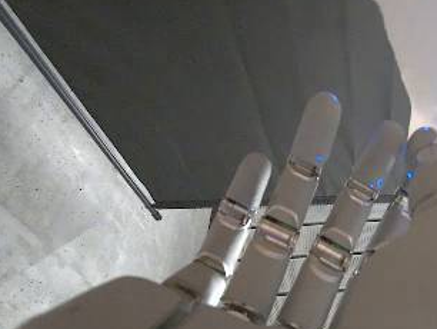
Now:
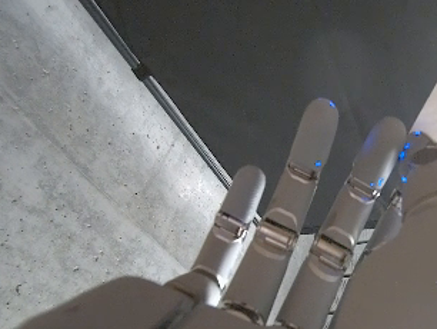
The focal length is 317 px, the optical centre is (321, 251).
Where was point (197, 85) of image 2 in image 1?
[57, 6]
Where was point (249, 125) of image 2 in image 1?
[129, 70]
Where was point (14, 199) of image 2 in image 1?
out of view
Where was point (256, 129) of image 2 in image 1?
[138, 77]
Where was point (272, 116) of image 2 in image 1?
[158, 65]
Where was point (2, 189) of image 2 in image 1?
out of view
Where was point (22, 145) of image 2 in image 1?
out of view
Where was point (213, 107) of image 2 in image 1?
[80, 40]
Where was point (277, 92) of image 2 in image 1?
[165, 37]
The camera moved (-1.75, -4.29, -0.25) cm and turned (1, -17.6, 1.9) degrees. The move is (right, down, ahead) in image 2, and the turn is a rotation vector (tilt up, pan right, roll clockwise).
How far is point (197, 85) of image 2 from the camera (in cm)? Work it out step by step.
In image 1: (57, 6)
Lens distortion: small, but non-square pixels can throw off triangulation
Estimated depth ≈ 67.2 cm
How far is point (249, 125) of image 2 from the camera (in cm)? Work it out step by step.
In image 1: (129, 70)
Lens distortion: small, but non-square pixels can throw off triangulation
Estimated depth ≈ 72.9 cm
